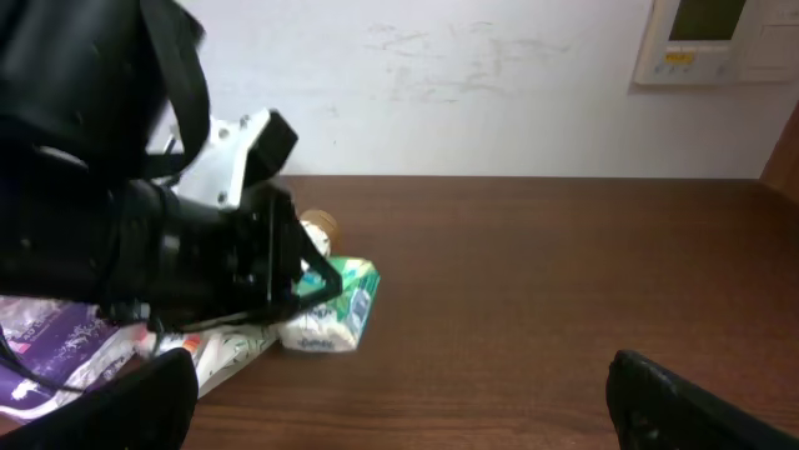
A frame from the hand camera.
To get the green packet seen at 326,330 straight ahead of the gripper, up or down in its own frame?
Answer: down
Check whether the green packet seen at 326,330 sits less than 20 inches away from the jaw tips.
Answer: yes
